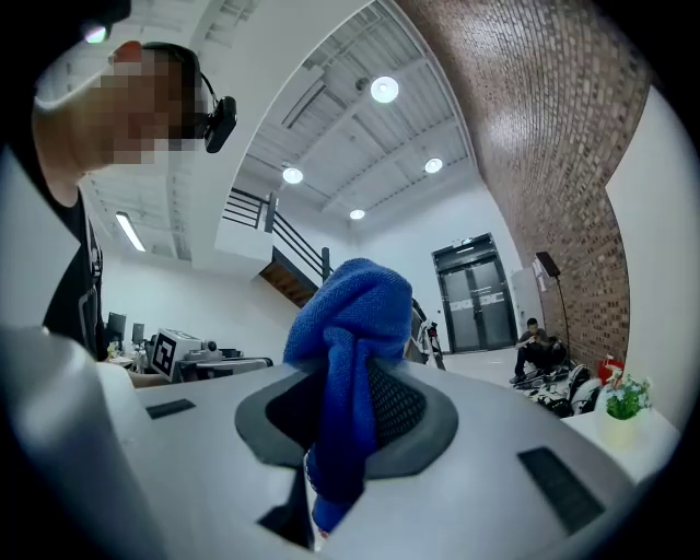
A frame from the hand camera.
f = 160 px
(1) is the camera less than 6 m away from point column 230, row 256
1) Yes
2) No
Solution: 1) Yes
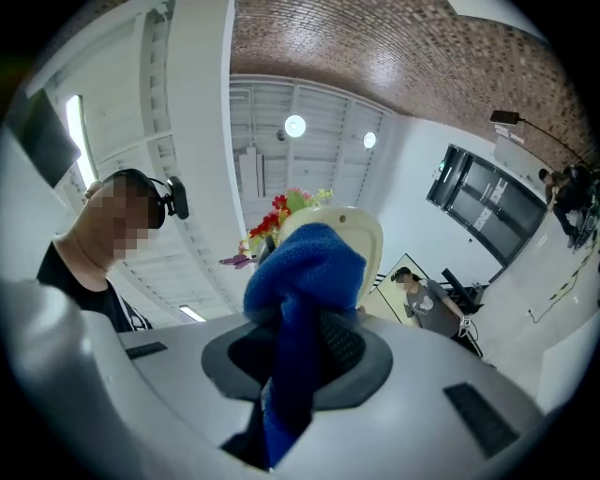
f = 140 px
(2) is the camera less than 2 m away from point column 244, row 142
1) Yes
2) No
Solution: 2) No
